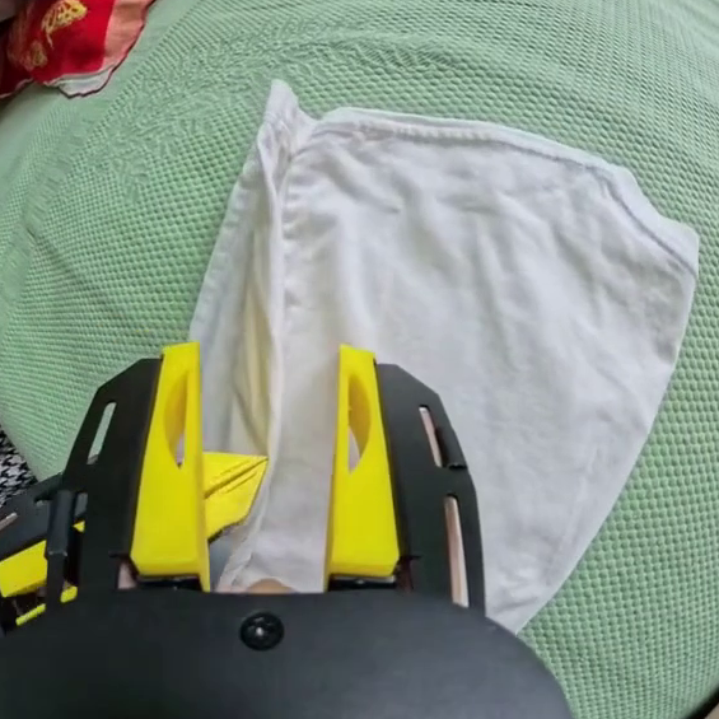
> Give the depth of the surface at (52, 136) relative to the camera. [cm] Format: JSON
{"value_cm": 27.3}
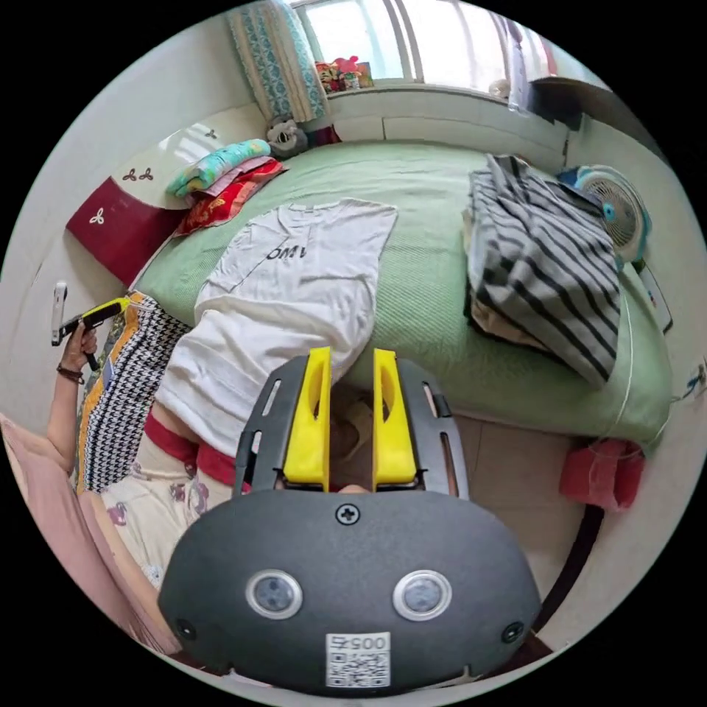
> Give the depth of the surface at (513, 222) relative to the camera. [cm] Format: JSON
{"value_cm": 17.7}
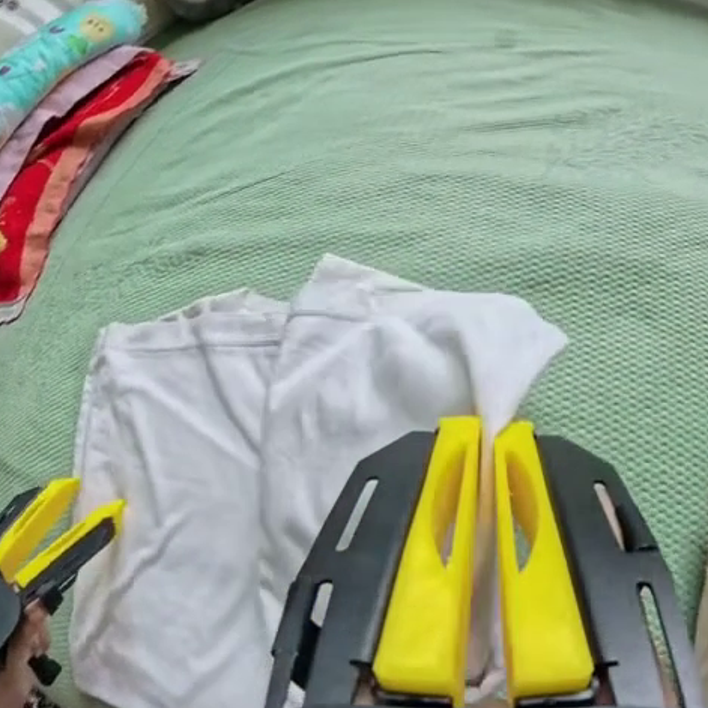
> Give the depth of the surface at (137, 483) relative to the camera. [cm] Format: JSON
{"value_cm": 35.4}
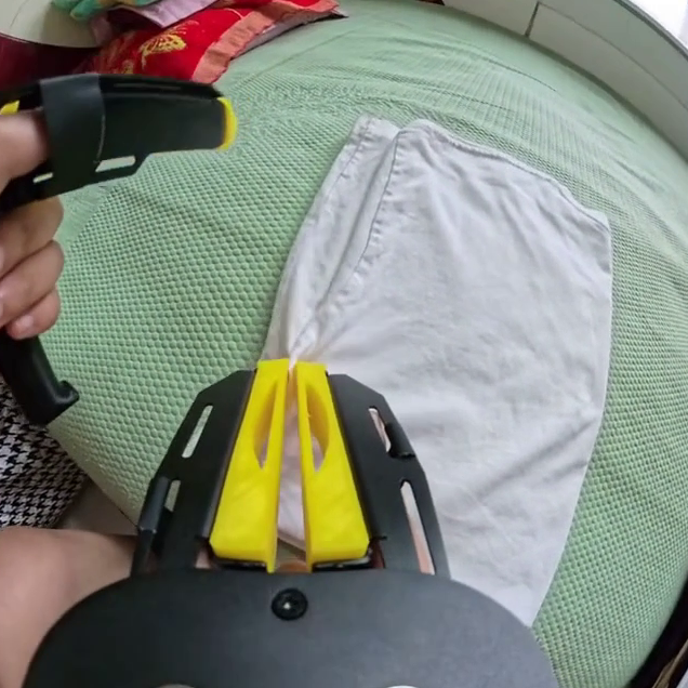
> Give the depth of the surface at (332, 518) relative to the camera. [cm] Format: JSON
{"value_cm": 6.3}
